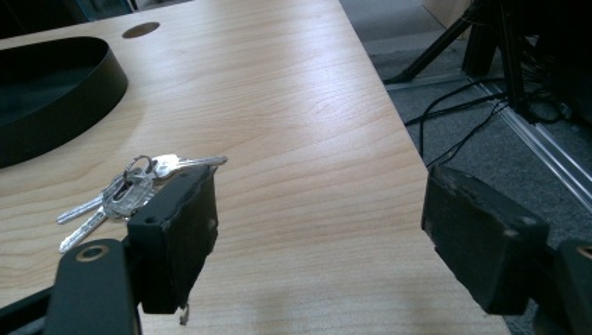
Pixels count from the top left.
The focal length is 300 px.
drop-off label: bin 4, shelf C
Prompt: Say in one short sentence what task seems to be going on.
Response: The gripper seems to be getting ready to pick up something from the desk.

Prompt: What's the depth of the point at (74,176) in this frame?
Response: 0.197 metres

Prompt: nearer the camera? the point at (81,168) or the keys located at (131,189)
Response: The keys located at (131,189)

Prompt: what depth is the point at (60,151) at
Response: 0.220 metres

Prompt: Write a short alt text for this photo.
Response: Open gripper over a wooden desk with keys

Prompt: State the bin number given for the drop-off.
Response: bin 4

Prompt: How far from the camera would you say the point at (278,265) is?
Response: 0.129 metres

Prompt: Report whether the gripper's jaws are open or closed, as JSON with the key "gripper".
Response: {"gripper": "open"}

